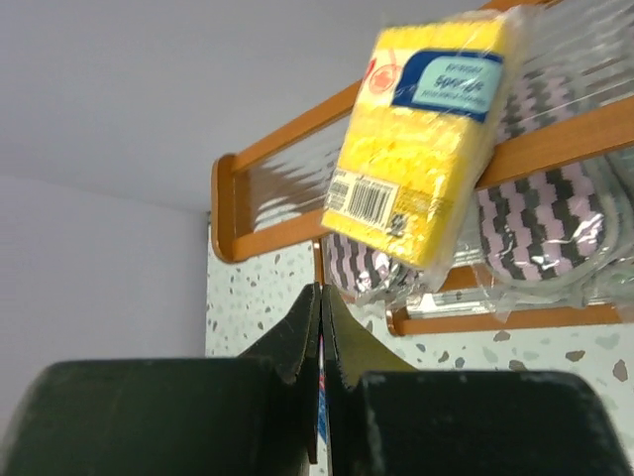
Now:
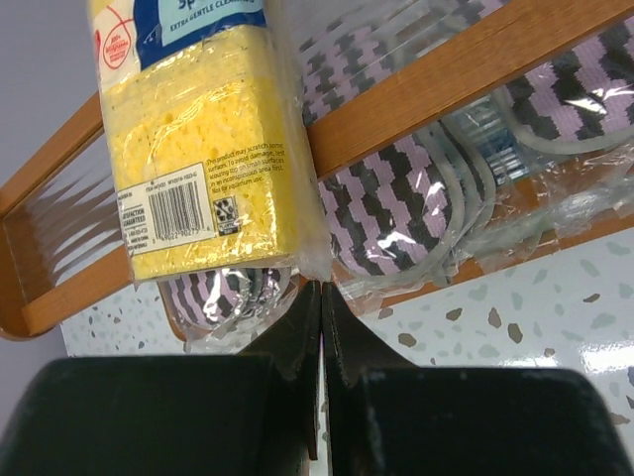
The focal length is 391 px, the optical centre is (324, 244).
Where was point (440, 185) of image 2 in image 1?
[599, 215]
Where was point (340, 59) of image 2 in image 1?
[530, 100]
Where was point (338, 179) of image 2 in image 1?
[502, 193]
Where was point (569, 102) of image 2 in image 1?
out of view
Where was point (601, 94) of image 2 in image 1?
out of view
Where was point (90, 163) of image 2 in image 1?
[311, 145]
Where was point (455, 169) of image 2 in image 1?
[616, 202]
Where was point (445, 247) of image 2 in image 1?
[590, 265]
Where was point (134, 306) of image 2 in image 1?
[270, 276]
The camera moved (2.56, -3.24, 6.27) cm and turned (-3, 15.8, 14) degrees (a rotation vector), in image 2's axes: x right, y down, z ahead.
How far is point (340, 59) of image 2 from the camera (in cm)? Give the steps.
In image 1: (530, 100)
Lens distortion: small
Corrected for the turn = (530, 100) rotated by (3, -15.8, -14) degrees = (372, 59)
Shift in x = 372 − 340 = 32 px
Pixels from centre = 372 − 324 = 48 px
Depth = (focal length × move right − pixels from centre × move ahead) / shift = (391 × 2.56 − 48 × 6.27) / 32 = (1000.96 − 300.96) / 32 = 700 / 32 = 21.9 cm
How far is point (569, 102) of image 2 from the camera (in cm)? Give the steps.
In image 1: out of view, so can't triangulate
Depth by eye ≈ 18.2 cm
